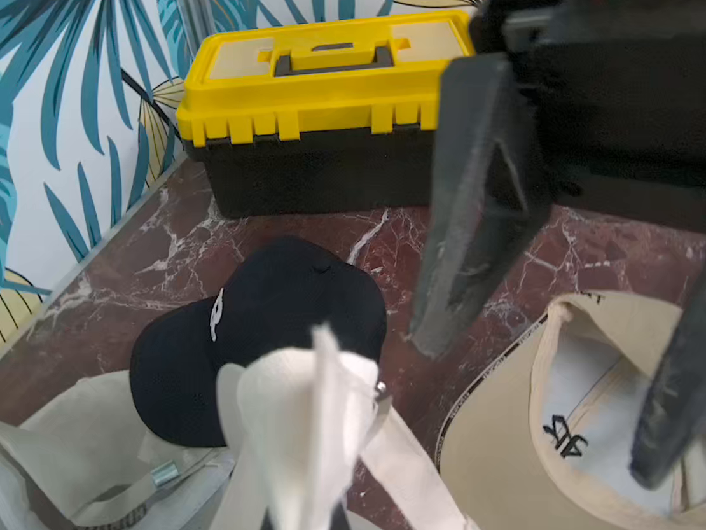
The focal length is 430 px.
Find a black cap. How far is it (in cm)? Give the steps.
Position in the image: (293, 289)
Edges: (134, 406), (369, 276)
Size in the image = √((369 − 134)² + (406 − 276)²) = 269 px
Actual size ≈ 23.7 cm
Depth = focal length × actual size / size in the image = 430 × 23.7 / 269 = 37.9 cm
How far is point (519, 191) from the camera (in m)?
0.139
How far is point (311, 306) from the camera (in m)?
0.349
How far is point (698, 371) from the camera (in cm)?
7.6
